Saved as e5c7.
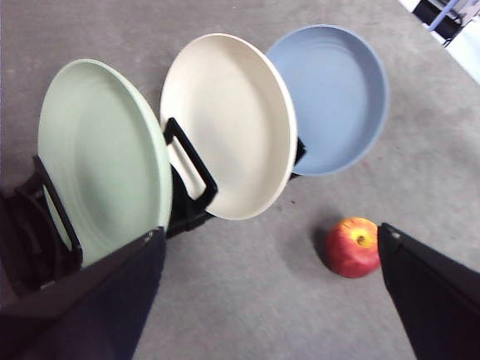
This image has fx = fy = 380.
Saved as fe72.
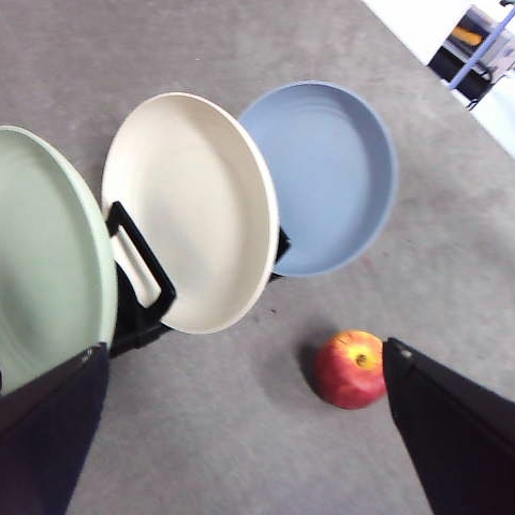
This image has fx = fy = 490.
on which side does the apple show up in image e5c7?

right

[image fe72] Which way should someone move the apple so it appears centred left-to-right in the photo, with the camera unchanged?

left

